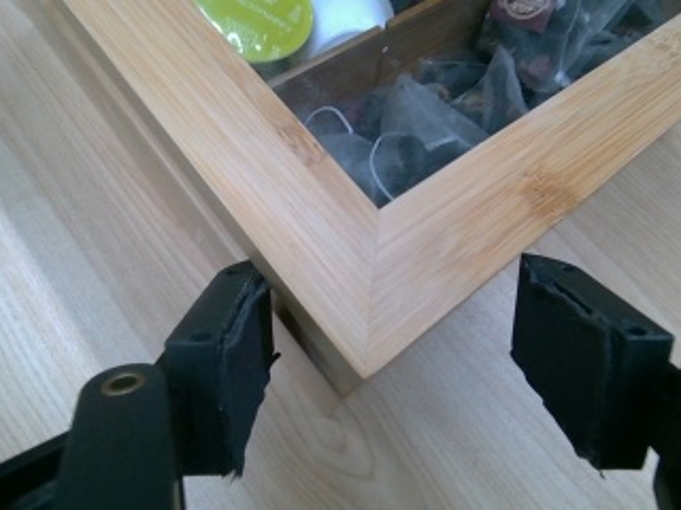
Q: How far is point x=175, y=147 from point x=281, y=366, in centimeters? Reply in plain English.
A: Between point x=175, y=147 and point x=281, y=366, the distance is 10.9 cm.
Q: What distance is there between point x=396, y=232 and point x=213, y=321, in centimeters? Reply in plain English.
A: The straight-line distance between point x=396, y=232 and point x=213, y=321 is 3.5 cm.
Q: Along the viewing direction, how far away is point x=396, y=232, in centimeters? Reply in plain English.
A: The distance between the camera and point x=396, y=232 comes out to 8.2 cm.
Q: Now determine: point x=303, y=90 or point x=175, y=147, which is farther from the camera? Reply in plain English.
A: Of point x=303, y=90 and point x=175, y=147, the more remote from the camera is point x=303, y=90.
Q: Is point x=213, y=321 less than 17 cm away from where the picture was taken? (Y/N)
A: Y
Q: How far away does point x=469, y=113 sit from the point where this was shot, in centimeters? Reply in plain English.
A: Relative to the camera, point x=469, y=113 sits at a depth of 16.0 cm.
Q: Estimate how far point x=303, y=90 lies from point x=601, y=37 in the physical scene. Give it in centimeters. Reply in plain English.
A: The estimated distance from point x=303, y=90 to point x=601, y=37 is 10.9 cm.
